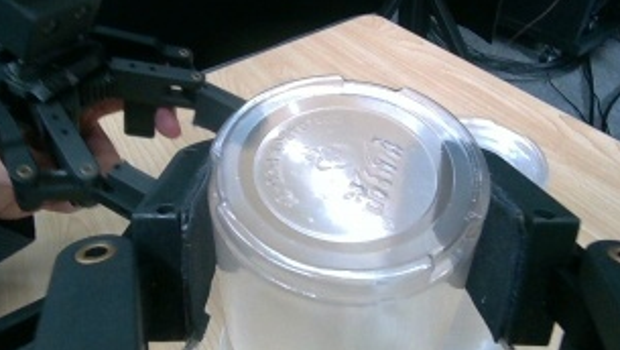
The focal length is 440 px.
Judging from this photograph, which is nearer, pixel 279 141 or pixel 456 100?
pixel 279 141

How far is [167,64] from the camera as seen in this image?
0.236 meters

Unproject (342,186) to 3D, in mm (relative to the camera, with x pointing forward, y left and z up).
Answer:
(83, -6, -2)

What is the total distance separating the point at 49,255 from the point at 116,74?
23.5cm

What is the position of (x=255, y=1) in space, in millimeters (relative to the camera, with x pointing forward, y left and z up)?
(1157, 147, 466)

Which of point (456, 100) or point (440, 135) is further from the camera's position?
point (456, 100)

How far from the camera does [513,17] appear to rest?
5.014 ft

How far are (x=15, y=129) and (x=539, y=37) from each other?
1.675 metres

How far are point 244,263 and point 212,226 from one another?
11mm

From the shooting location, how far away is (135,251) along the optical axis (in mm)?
69

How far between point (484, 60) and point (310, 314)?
164.6 cm

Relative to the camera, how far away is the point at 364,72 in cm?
54.6

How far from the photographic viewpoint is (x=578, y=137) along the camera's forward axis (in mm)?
440

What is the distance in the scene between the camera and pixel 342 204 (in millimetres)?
81

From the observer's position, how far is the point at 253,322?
8.6 centimetres

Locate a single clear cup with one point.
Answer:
[346,186]

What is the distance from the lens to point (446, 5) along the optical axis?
1.438 metres

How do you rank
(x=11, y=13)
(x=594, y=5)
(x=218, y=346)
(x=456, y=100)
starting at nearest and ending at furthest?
(x=11, y=13)
(x=218, y=346)
(x=456, y=100)
(x=594, y=5)
